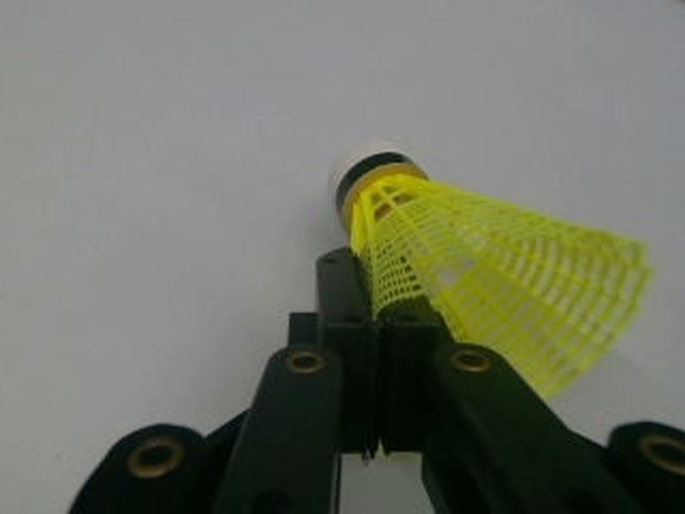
How far off is the spot at <208, 309> from whoever took this picture? Roughly is fine.
I'd say 0.13 m.

Is the camera closer to the spot at <168, 101> than to the spot at <155, 401>?
no

Need depth of the spot at <120, 93> from the camera. Roughly is fine.
0.17 m, roughly.

Depth of the spot at <442, 433> from the viewer? Roughly is fine.
Roughly 0.07 m from the viewpoint.

Compared with the spot at <187, 288>, is the spot at <623, 63> closer to the camera?
no

how far is it the spot at <208, 309> to the spot at <155, 401>
Roughly is fine.
Roughly 0.03 m.

Length of the straight line joining the spot at <120, 93> and the spot at <187, 288>? Roughly is fine.
0.09 m

How far from the spot at <623, 63> is the spot at <168, 101>? Roughly is fine.
Roughly 0.20 m.

